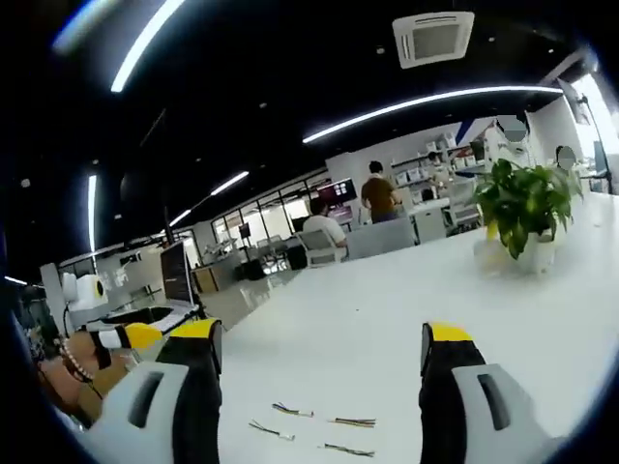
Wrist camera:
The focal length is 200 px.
Looking through the camera, the spot at pixel 252,277 is about 4.86 m away.
Out of the spot at pixel 445,86 and the spot at pixel 273,350, closest to the camera is the spot at pixel 273,350.
The photo places the spot at pixel 279,229 at a depth of 5.51 m.
Of the spot at pixel 209,189 and the spot at pixel 280,262, the one farther from the camera is the spot at pixel 280,262.
In the real scene, the spot at pixel 280,262 and the spot at pixel 252,277 are separated by 0.95 m, point to point.
